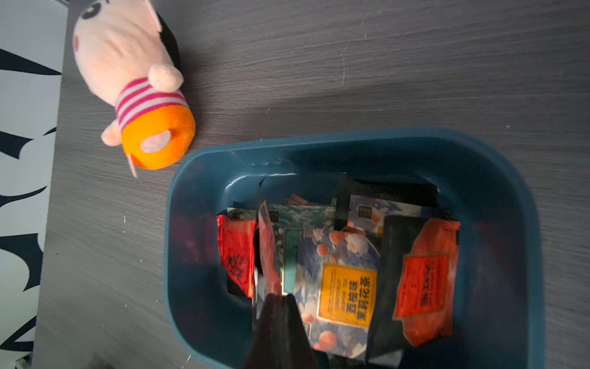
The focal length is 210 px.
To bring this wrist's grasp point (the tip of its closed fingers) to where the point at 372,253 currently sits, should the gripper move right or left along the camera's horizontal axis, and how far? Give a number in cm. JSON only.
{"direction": "right", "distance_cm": 5.6}

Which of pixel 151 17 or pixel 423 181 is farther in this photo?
pixel 151 17

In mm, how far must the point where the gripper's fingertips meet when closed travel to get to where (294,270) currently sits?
56

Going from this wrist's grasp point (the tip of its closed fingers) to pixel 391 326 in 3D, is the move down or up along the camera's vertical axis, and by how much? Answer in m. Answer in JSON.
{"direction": "down", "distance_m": 0.031}

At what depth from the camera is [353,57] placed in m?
0.194

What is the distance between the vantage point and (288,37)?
0.724ft

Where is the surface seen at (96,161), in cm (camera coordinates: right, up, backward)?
(-32.8, 3.9, -35.6)

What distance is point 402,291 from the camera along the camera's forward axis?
0.127 m

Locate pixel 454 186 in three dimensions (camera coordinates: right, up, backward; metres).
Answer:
(0.123, -0.001, -0.152)

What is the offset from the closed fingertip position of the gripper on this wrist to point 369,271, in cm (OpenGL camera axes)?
(5.4, -0.3, -4.2)

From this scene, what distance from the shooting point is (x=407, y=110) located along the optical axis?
0.176 metres

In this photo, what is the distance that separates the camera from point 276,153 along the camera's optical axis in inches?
6.62

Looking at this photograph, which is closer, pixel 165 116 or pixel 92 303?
pixel 165 116

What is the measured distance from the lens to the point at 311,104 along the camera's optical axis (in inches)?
8.20

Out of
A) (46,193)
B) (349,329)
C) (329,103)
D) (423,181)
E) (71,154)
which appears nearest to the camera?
(349,329)

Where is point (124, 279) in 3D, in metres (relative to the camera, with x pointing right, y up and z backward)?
(-0.250, -0.135, -0.317)

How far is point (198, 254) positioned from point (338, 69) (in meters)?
0.223

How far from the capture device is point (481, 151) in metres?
0.105

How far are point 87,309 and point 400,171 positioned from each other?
518mm

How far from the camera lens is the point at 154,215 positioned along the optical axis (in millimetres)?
294

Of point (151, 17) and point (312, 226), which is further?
point (151, 17)

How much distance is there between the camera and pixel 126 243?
0.318m

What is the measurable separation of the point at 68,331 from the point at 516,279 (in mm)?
615

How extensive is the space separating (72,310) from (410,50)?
2.035ft

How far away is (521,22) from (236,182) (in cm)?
26.4

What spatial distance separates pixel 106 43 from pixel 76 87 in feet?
0.983

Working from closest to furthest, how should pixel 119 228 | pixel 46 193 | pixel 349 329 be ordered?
pixel 349 329, pixel 119 228, pixel 46 193
